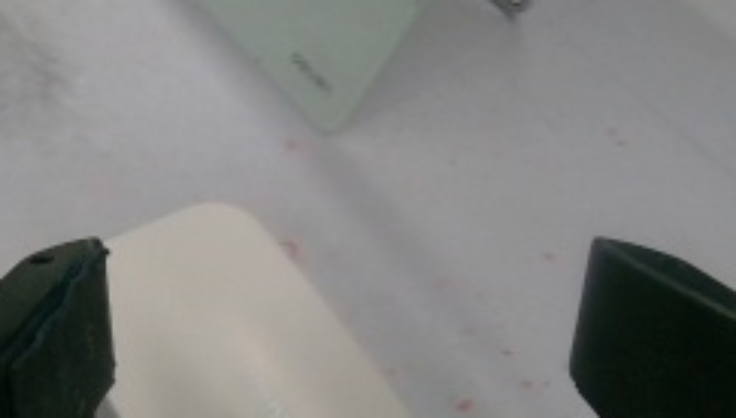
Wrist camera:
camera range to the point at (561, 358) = 22.3 cm
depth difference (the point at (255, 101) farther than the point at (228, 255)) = 4.3 cm
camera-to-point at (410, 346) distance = 20.9 cm
